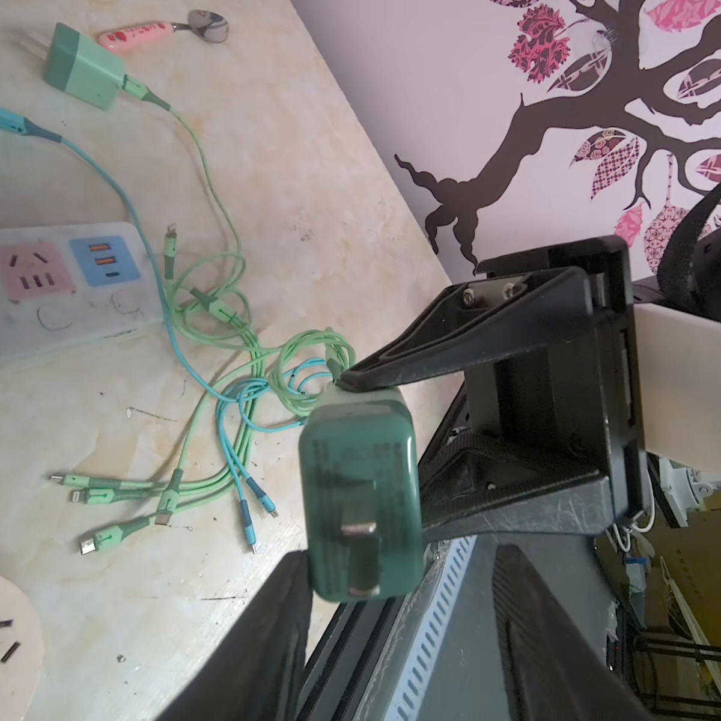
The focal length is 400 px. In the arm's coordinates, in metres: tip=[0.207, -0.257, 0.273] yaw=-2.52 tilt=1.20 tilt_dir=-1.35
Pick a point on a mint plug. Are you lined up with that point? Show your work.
Mint plug: pixel (359, 500)
Going straight down, the gripper lands at: (399, 573)
Offset right in the picture ≈ -0.016 m
Offset up in the picture ≈ 0.012 m
Picture right, in the arm's axes = (cos(yaw), sin(yaw)) = (cos(-2.52), sin(-2.52)) = (-0.813, -0.582)
Picture up, in the arm's axes = (-sin(yaw), cos(yaw)) = (0.582, -0.813)
Move = offset right × picture right + offset up × picture up = -0.016 × (-0.813, -0.582) + 0.012 × (0.582, -0.813) = (0.020, 0.000) m
New position = tip + move = (0.207, -0.257) + (0.020, 0.000) = (0.227, -0.257) m
Distance to move = √(0.020² + 0.000²) = 0.02000 m
Lined up (within 0.02 m)? 0.02000 ≥ 0.02, so no
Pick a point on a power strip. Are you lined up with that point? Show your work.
Power strip: pixel (5, 325)
Going straight down, the gripper lands at: (399, 573)
Offset right in the picture ≈ -0.102 m
Offset up in the picture ≈ 0.127 m
Picture right, in the arm's axes = (cos(yaw), sin(yaw)) = (cos(-2.52), sin(-2.52)) = (-0.813, -0.582)
Picture up, in the arm's axes = (-sin(yaw), cos(yaw)) = (0.582, -0.813)
Move = offset right × picture right + offset up × picture up = -0.102 × (-0.813, -0.582) + 0.127 × (0.582, -0.813) = (0.157, -0.044) m
New position = tip + move = (0.207, -0.257) + (0.157, -0.044) = (0.364, -0.301) m
Distance to move = √(0.157² + (-0.044)²) = 0.163 m
Lined up (within 0.02 m)? 0.163 ≥ 0.02, so no
